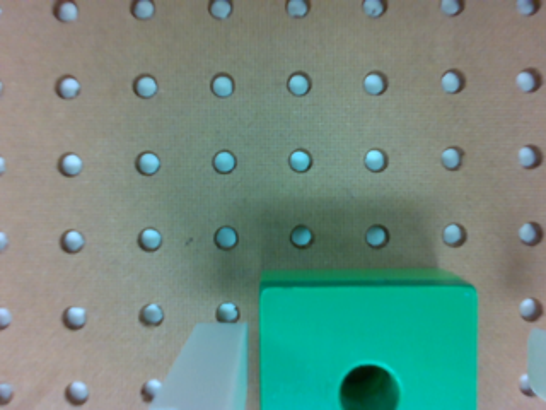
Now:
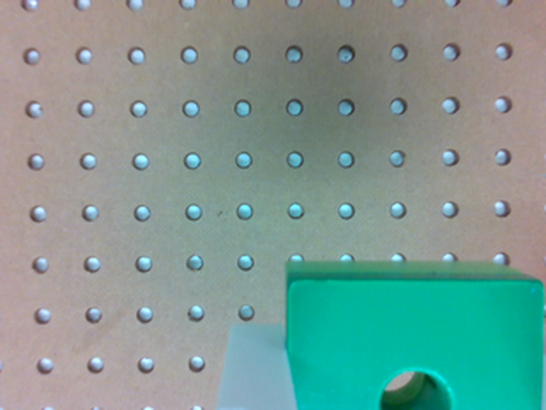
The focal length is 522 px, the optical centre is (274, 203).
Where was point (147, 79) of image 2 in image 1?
[80, 42]
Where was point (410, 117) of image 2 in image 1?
[471, 96]
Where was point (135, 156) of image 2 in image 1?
[62, 156]
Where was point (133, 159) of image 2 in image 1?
[60, 161]
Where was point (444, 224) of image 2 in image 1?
[522, 256]
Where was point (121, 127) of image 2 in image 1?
[42, 113]
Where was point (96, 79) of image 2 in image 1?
[5, 43]
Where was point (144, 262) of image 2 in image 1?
[75, 314]
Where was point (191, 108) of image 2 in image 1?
[147, 85]
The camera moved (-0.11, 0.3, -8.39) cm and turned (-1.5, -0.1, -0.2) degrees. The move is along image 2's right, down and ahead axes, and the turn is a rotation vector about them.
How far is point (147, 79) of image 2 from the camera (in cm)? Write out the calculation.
In image 1: (80, 42)
Lens distortion: small
Corrected for the turn = (80, 42) rotated by (1.5, 0.1, 0.2) degrees = (80, 26)
Shift in x = 80 - 147 = -67 px
Pixels from centre = 80 - 274 = -194 px
Depth = (focal length * move right - pixels from centre * move ahead) / shift = (522 * (-0.11) - (-194) * (-8.39)) / (-67) = (-57.42 - 1627.66) / (-67) = -1685.08 / (-67) = 25.2 cm
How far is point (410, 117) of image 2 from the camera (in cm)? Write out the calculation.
In image 1: (471, 96)
Lens distortion: small
Corrected for the turn = (471, 96) rotated by (1.5, 0.1, 0.2) degrees = (474, 82)
Shift in x = 474 - 410 = 64 px
Pixels from centre = 474 - 274 = 200 px
Depth = (focal length * move right - pixels from centre * move ahead) / shift = (522 * (-0.11) - 200 * (-8.39)) / 64 = (-57.42 - (-1678)) / 64 = 1620.58 / 64 = 25.3 cm
